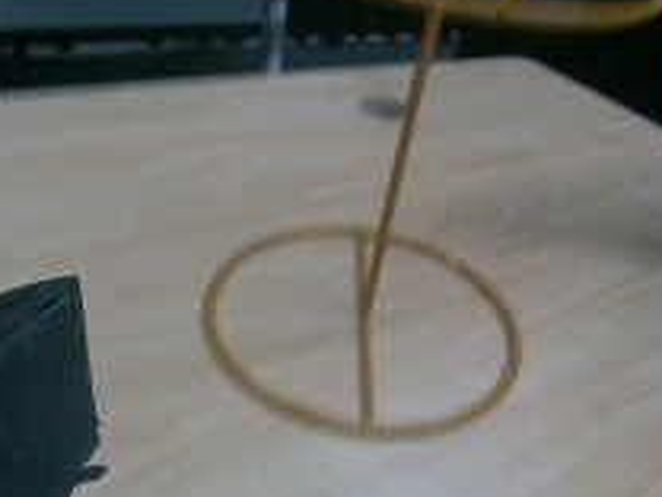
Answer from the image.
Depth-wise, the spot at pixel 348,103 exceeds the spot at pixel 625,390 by 25.7 centimetres.
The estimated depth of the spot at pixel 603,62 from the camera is 176.1 centimetres.
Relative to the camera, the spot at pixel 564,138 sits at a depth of 59.5 centimetres.
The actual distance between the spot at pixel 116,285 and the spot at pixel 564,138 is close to 41.1 centimetres.
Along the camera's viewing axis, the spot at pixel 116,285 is 35.1 centimetres out.
